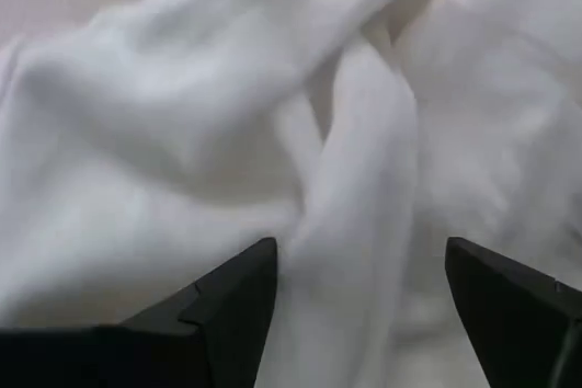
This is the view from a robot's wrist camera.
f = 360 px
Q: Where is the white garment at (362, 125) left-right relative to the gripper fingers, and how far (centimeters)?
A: left 0.1
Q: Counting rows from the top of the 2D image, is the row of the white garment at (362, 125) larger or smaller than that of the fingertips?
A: smaller
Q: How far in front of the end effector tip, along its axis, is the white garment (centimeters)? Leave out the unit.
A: 1.4
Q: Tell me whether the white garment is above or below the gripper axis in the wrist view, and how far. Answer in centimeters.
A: up 3.6
